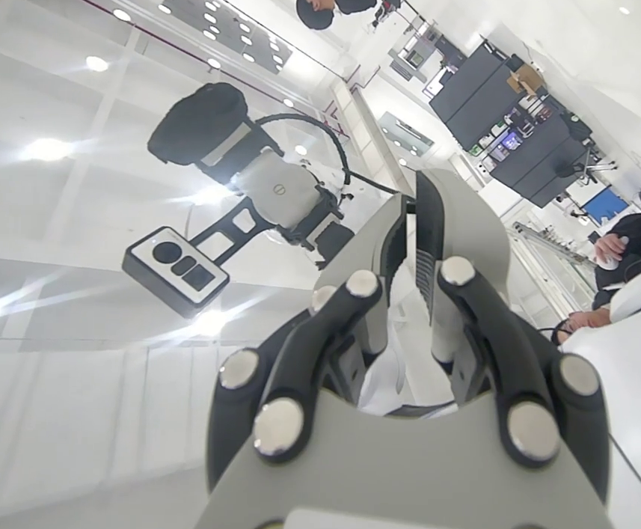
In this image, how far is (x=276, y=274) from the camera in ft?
15.571

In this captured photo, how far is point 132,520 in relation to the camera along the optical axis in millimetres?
4056

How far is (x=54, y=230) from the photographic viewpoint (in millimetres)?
4552

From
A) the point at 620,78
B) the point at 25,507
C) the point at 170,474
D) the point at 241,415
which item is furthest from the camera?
the point at 170,474

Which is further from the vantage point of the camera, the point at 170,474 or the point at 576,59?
the point at 170,474

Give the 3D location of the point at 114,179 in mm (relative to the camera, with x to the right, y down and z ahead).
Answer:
(-2493, -1158, 4896)

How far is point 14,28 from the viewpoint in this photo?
491.8 cm

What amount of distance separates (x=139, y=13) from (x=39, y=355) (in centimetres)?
528.5

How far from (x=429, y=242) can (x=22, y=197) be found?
5.412 meters

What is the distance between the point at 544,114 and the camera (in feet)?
11.110

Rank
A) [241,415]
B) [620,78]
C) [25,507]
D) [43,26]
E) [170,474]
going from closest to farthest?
[241,415]
[620,78]
[25,507]
[170,474]
[43,26]

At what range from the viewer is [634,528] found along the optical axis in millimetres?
288

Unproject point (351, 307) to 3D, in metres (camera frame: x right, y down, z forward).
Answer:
(0.008, 0.009, 0.084)

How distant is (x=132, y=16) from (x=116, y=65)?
1329 millimetres

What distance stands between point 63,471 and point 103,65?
4905mm

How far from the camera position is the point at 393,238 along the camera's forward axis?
0.346 ft

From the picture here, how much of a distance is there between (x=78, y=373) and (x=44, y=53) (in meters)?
4.078

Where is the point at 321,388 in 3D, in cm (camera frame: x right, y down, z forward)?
(0.2, 2.4, 7.5)

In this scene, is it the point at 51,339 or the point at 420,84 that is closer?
the point at 51,339

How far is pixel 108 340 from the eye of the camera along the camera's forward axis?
4579mm

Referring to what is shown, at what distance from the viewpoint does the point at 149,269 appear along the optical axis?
0.942 feet

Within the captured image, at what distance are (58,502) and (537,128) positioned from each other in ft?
19.734

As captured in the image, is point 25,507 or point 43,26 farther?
point 43,26
